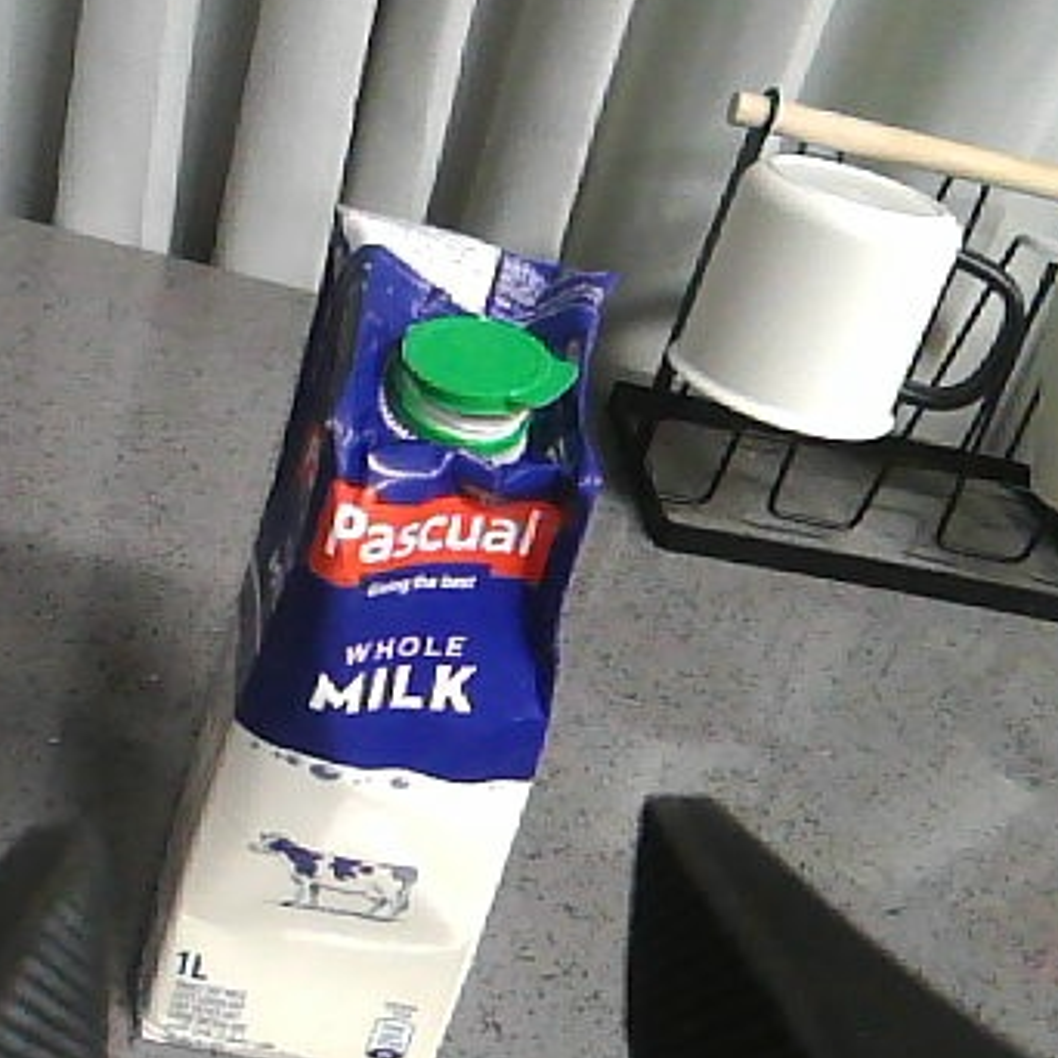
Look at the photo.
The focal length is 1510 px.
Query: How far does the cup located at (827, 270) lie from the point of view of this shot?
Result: 0.579 m
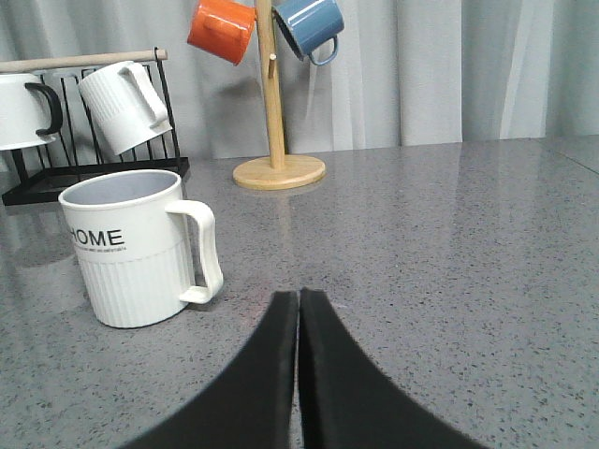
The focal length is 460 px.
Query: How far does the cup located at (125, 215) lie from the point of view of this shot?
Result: 0.298 m
